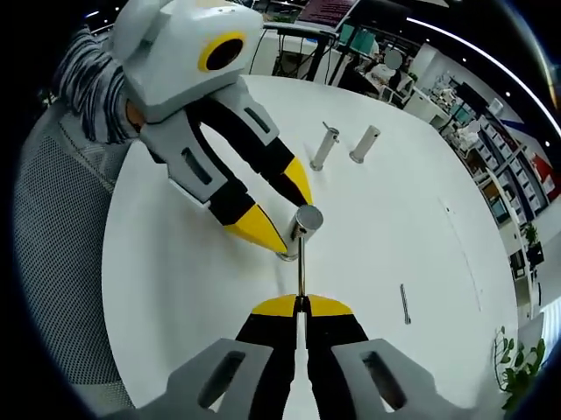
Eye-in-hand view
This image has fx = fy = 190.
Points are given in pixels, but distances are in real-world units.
(1) How far apart, point to point, are pixel 244,72 and pixel 209,232?
Solution: 75.8 inches
(2) Is pixel 358,164 in front of pixel 209,232, as seen from the camera? Yes or no?
Solution: no
(3) How far do you reckon pixel 288,289 is from pixel 391,108?
Solution: 28.5 inches
